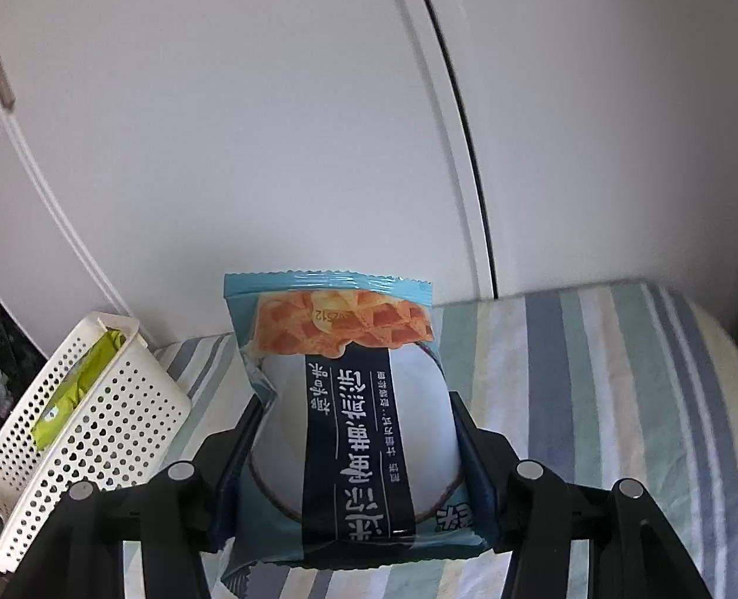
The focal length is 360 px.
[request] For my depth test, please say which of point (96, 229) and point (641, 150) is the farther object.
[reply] Point (96, 229)
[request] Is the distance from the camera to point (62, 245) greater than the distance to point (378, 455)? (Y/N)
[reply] Y
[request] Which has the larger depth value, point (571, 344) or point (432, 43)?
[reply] Point (571, 344)
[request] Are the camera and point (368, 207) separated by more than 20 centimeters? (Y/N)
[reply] Y
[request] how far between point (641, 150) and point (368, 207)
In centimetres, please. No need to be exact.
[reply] ~22 centimeters
